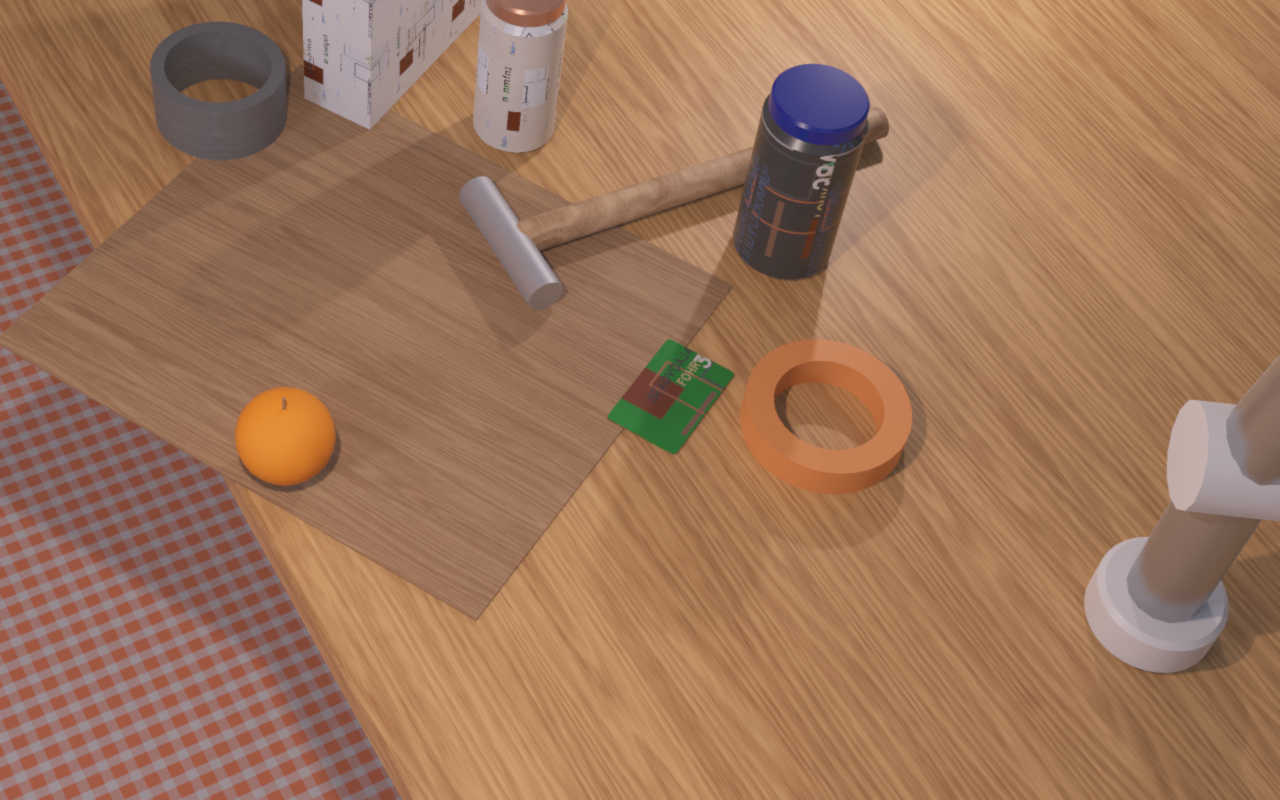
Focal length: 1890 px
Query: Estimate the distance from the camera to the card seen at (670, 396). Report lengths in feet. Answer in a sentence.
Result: The range from the camera to the card seen at (670, 396) is 4.2 ft.
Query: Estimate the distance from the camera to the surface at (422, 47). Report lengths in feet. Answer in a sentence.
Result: The range from the camera to the surface at (422, 47) is 4.7 ft.
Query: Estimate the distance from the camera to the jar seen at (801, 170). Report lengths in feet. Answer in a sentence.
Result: The range from the camera to the jar seen at (801, 170) is 4.2 ft.
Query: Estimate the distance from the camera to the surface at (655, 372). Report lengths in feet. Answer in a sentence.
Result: The range from the camera to the surface at (655, 372) is 4.3 ft.
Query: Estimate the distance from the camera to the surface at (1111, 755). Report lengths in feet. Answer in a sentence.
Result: The range from the camera to the surface at (1111, 755) is 3.8 ft.
